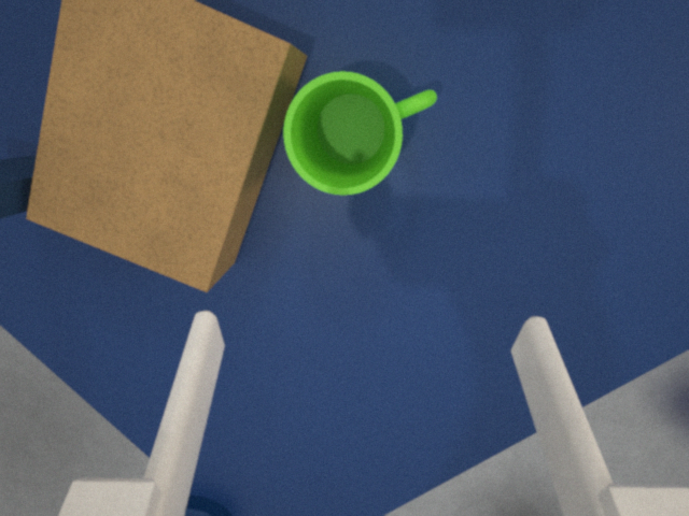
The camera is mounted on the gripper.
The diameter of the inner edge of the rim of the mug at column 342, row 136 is 63 mm.
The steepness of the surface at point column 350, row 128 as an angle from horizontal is 0°.
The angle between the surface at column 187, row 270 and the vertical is 90°.
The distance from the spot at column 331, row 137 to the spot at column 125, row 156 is 147 mm.
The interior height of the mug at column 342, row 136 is 80 mm.
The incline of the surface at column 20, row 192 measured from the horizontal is 90°.
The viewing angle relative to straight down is 19°.
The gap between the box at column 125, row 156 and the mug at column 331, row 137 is 17 mm.
